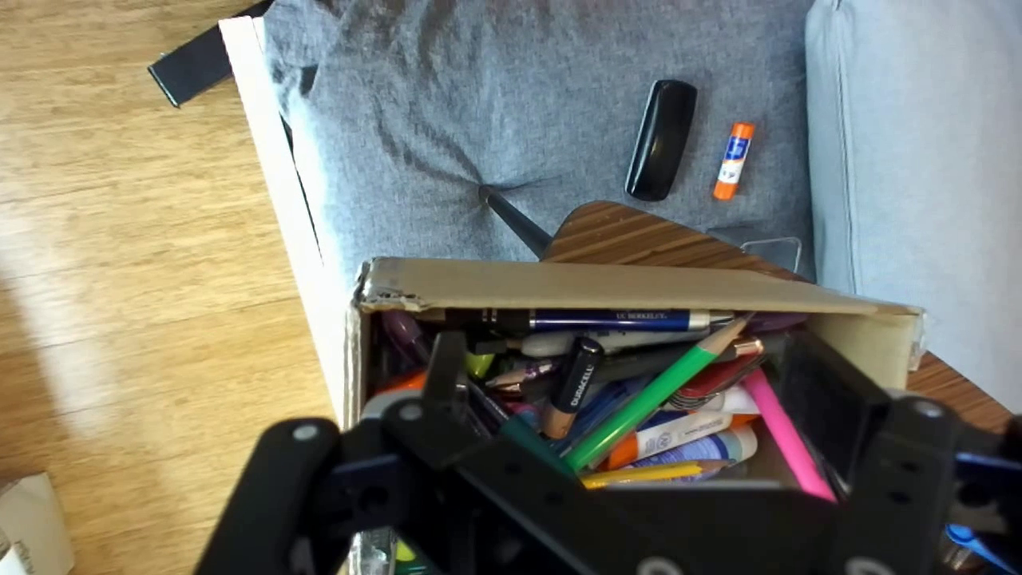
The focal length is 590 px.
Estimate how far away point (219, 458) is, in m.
1.21
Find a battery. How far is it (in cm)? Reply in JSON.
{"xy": [572, 384], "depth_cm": 25.4}
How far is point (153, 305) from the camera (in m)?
1.13
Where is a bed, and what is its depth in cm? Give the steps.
Position in the image: (495, 96)
Opposite edges: (295, 146), (806, 146)
Size in pixels = 806 - 295 = 511 px
Physical size ~ 71.0 cm
Distance from the camera = focal length * physical size / size in pixels = 590 * 71.0 / 511 = 82.0 cm
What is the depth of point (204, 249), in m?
1.13
